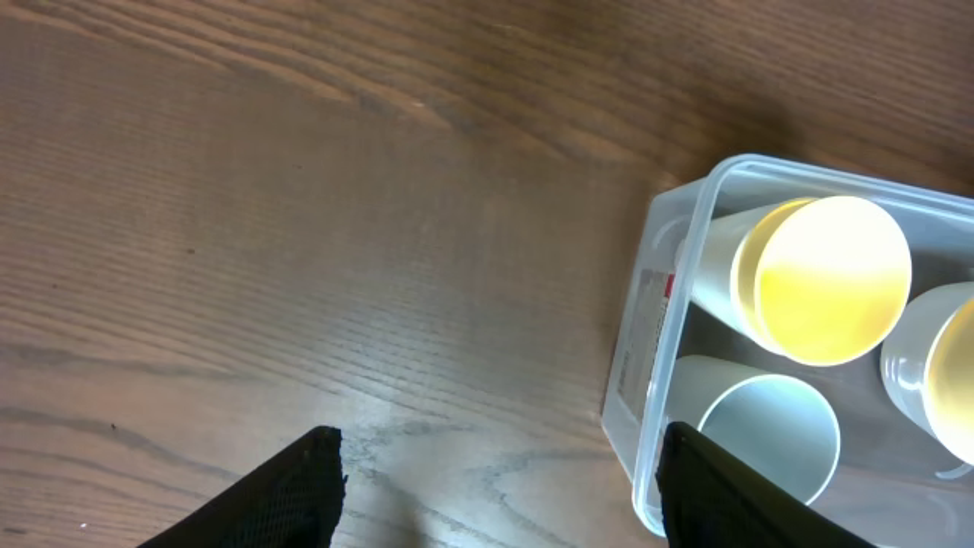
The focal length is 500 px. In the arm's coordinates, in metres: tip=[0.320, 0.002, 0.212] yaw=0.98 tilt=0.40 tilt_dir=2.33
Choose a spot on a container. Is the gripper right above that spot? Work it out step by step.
Container: pixel (898, 497)
Where the gripper would land: (458, 304)
Gap right in the picture ≈ 0.318 m
Gap up in the picture ≈ -0.142 m
Picture right, in the arm's axes = (cos(yaw), sin(yaw)) = (cos(0.98), sin(0.98)) = (0.557, 0.830)
Picture up, in the arm's axes = (-sin(yaw), cos(yaw)) = (-0.830, 0.557)
Move = gap right × picture right + gap up × picture up = 0.318 × (0.557, 0.830) + (-0.142) × (-0.830, 0.557) = (0.295, 0.185) m
Goal = tip + move = (0.320, 0.002) + (0.295, 0.185) = (0.615, 0.187) m
Length of the move = √(0.295² + 0.185²) = 0.348 m
Lined up (within 0.02 m)? 0.348 ≥ 0.02, so no
